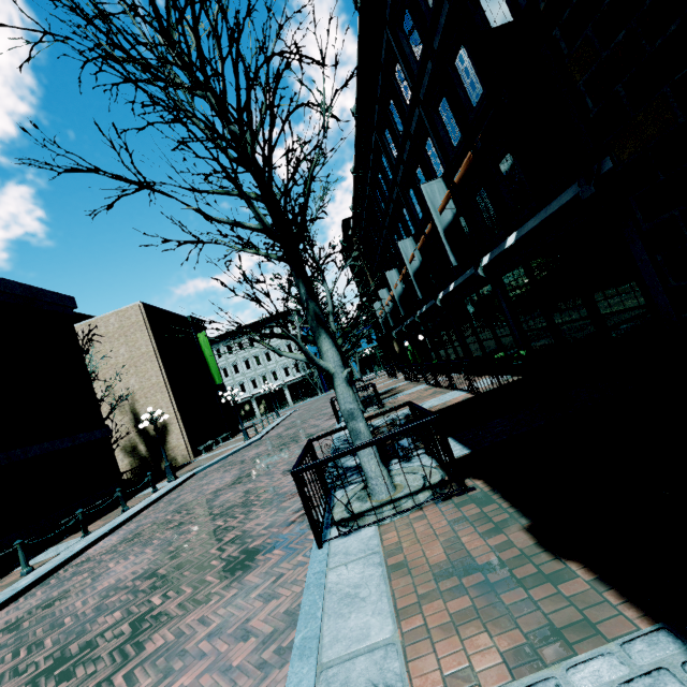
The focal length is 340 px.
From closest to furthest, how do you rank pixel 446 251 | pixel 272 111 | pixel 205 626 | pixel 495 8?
pixel 205 626, pixel 272 111, pixel 495 8, pixel 446 251

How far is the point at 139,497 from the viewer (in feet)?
50.0

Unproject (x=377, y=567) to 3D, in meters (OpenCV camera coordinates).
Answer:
(0.35, 2.29, 3.51)

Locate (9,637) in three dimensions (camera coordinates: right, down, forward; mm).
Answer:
(-5510, 4838, 5660)

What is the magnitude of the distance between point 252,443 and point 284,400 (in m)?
29.6

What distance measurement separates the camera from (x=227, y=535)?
6566 millimetres

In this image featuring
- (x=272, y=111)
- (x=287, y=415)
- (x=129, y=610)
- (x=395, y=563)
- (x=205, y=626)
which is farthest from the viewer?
(x=287, y=415)

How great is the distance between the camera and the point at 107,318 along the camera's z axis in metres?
24.5

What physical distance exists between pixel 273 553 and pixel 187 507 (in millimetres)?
6572

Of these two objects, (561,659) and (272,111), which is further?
(272,111)

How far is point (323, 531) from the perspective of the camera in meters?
4.76

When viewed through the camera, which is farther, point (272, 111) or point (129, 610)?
point (129, 610)

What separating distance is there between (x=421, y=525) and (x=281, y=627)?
1.79 m

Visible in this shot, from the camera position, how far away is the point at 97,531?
10.9m

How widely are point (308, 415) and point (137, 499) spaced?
1204 centimetres

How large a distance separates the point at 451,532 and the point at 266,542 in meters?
3.25

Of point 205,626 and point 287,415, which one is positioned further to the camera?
point 287,415

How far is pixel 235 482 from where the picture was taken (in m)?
11.2

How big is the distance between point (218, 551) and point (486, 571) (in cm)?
481

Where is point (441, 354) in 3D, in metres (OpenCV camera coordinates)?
(5.78, 0.66, 20.22)

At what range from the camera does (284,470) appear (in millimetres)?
10172

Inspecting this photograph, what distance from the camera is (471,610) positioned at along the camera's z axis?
2.59m

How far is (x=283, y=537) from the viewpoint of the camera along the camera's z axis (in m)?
5.49
